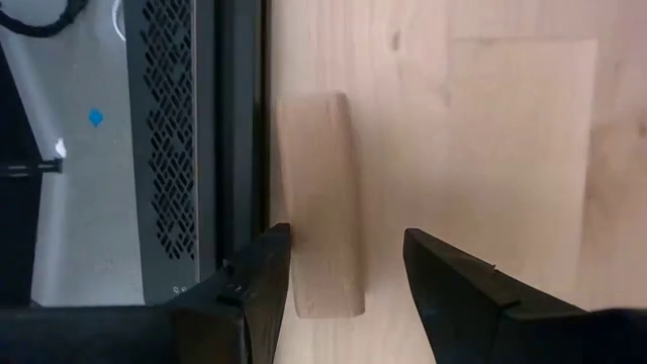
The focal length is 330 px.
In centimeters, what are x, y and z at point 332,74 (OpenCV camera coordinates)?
(0.2, -4.1, 11.9)

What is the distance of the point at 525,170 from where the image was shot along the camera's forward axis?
0.377 feet

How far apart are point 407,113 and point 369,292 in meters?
0.07

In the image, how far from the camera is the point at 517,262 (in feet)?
0.39

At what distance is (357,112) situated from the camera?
0.12 m

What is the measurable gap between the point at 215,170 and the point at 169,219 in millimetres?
26

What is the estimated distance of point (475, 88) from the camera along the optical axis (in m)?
0.11

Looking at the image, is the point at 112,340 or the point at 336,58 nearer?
the point at 112,340

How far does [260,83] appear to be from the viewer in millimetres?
113

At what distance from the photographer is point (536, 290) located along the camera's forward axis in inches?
2.58

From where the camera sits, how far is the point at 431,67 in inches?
4.54

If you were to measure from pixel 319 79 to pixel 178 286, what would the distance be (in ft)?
0.30

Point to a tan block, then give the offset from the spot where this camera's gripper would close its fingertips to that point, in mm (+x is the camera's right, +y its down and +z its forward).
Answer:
(318, 197), offset (-13, -15, 4)

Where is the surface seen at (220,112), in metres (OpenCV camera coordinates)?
(-0.035, -0.024, 0.109)

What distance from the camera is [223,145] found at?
11.0 cm

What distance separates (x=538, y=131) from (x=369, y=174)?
0.06 metres

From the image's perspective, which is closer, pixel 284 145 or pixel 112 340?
pixel 112 340
